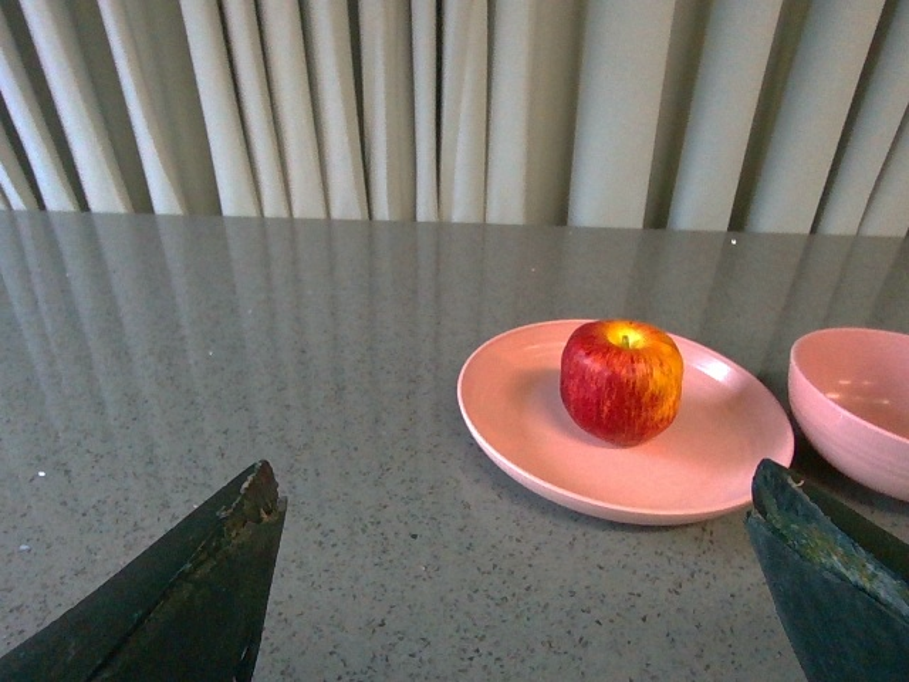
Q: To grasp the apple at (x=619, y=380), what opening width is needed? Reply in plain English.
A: 66 mm
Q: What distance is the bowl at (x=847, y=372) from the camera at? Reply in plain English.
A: I'd say 370 mm.
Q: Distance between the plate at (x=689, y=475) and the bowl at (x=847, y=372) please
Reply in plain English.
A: Roughly 149 mm.
